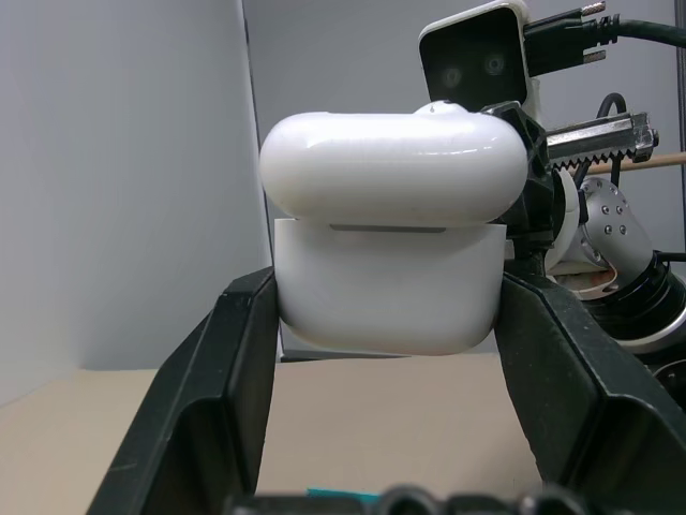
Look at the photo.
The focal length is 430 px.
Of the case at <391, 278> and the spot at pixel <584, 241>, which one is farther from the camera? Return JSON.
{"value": "spot at pixel <584, 241>"}
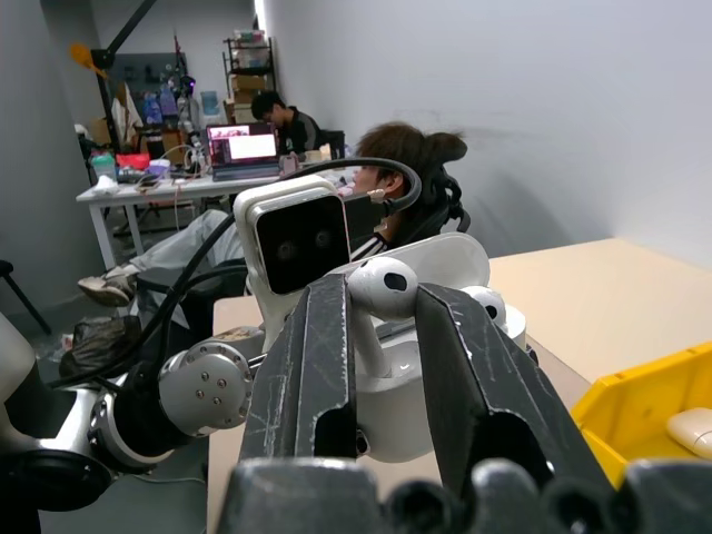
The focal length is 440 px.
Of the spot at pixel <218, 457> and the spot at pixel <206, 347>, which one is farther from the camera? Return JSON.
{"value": "spot at pixel <218, 457>"}
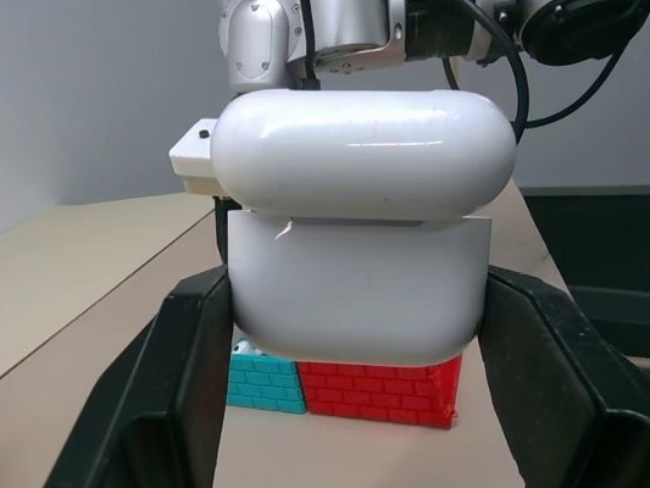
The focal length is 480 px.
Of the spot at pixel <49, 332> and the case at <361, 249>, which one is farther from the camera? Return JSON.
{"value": "spot at pixel <49, 332>"}
